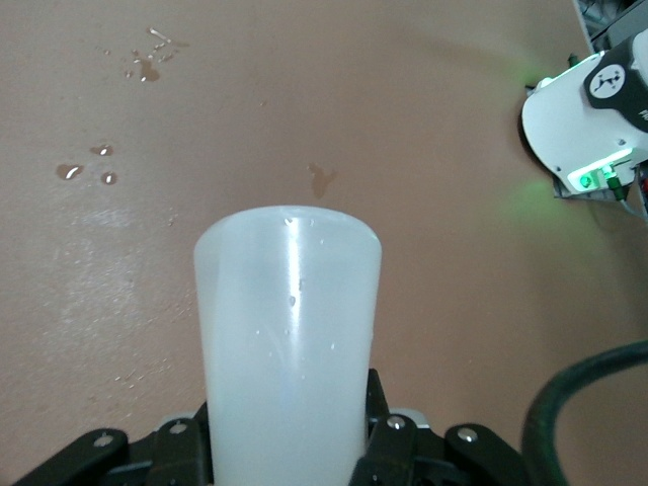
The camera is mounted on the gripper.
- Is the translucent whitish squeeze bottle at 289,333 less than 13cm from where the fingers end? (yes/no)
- yes
